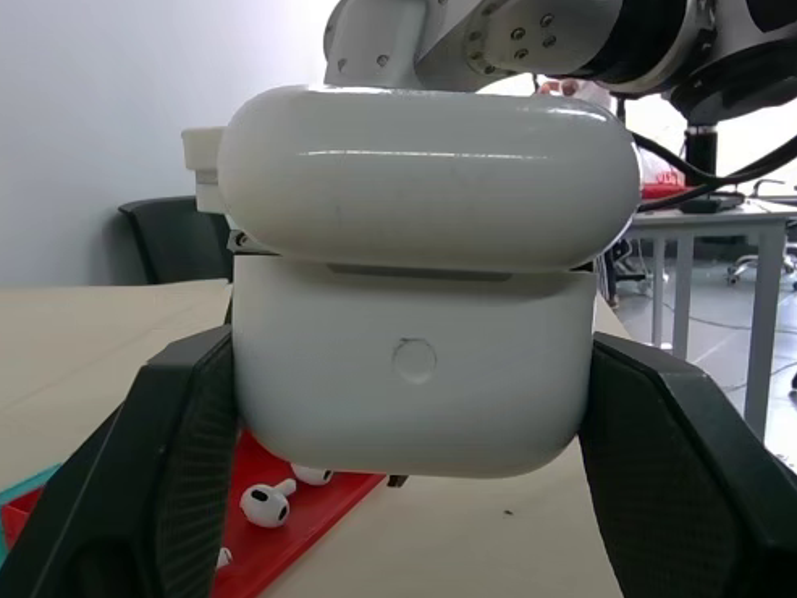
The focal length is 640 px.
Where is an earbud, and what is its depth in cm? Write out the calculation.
Location: (265, 505)
Endpoints: (265, 485), (274, 527)
Size in the image = sqrt((274 - 265)^2 + (527 - 485)^2) = 43 px
Physical size ≈ 1.8 cm
Depth = focal length * physical size / size in the image = 640 * 1.8 / 43 = 26.8 cm
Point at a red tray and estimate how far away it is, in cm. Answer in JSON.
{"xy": [261, 550], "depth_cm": 26.0}
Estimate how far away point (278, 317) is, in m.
0.087
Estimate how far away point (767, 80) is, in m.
0.295
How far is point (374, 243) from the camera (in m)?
0.078
